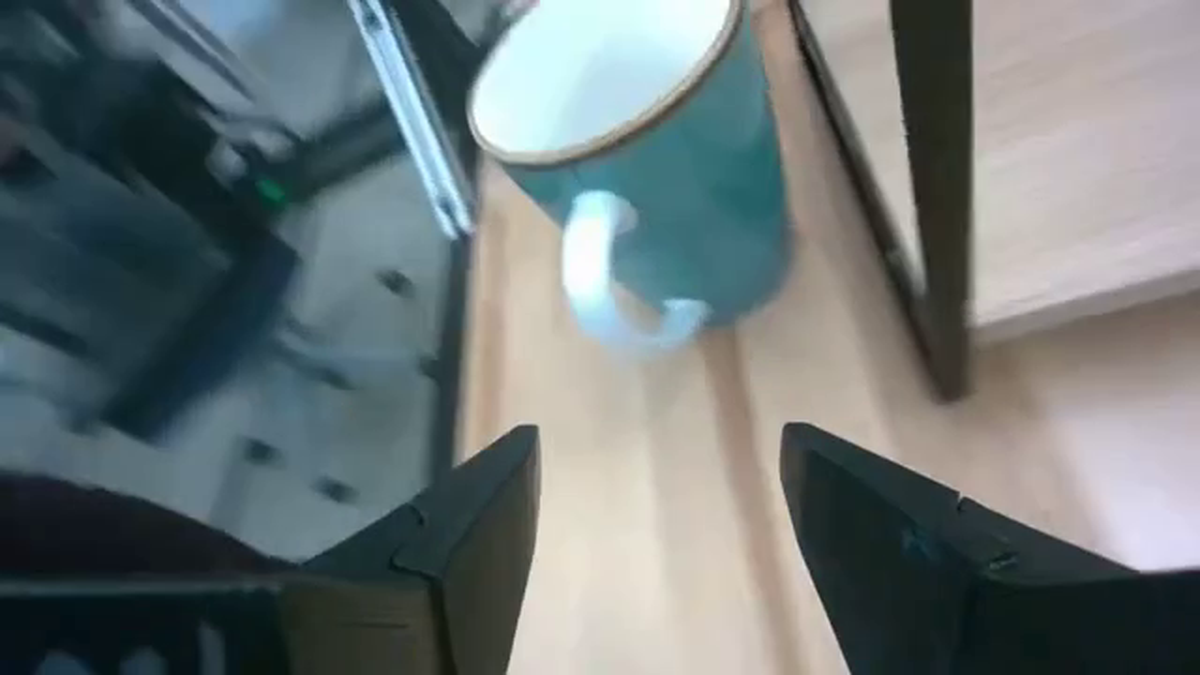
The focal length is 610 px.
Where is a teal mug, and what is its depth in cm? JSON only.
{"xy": [623, 120], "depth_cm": 16.5}
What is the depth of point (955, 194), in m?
0.119
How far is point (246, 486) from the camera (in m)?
1.603
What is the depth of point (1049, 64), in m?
0.197
